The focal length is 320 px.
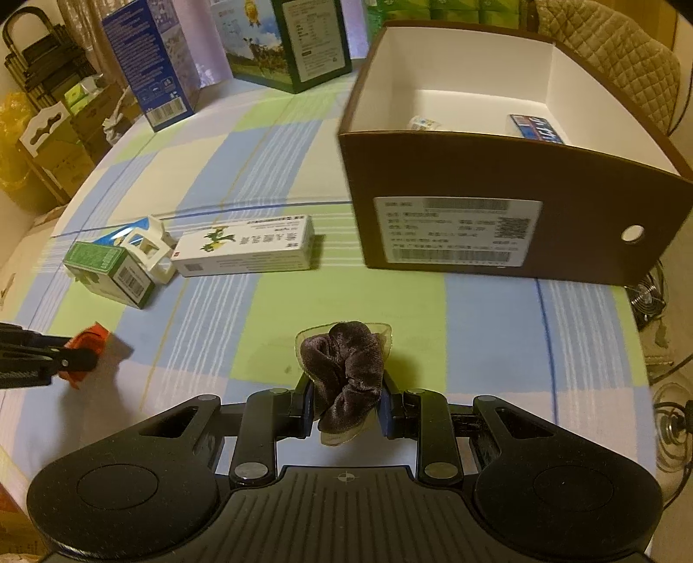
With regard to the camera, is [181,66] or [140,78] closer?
[140,78]

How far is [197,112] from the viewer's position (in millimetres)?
508

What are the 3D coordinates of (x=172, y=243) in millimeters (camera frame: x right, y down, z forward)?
(-177, -58, 296)

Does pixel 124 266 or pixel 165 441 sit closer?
pixel 165 441

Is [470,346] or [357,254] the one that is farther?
[357,254]

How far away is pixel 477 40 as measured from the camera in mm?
309

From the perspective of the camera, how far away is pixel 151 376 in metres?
0.229

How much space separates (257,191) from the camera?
0.329 meters

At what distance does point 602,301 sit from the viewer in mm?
201

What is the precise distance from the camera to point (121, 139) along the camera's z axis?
1.757 feet

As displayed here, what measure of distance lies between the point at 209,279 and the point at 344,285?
124 mm

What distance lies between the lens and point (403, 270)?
0.246 m

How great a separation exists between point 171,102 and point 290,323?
536 mm

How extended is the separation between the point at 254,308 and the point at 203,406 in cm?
17.0

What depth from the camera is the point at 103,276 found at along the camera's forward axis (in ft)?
0.757

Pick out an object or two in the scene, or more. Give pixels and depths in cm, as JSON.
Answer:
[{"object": "brown velvet scrunchie", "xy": [348, 368], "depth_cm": 12.2}, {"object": "brown box", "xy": [497, 208], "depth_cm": 17.3}]

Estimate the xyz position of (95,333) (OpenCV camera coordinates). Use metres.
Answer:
(-0.223, 0.029, 0.225)

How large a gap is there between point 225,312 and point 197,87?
621mm
